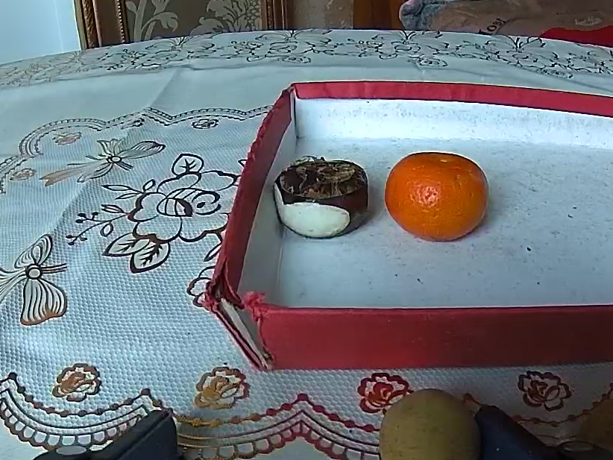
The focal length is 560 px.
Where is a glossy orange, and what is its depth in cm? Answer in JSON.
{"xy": [435, 194], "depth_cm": 22.3}
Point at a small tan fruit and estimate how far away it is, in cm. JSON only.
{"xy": [427, 433], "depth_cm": 13.3}
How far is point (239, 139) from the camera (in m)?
0.333
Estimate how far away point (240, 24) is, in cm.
95.9
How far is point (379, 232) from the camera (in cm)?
24.7
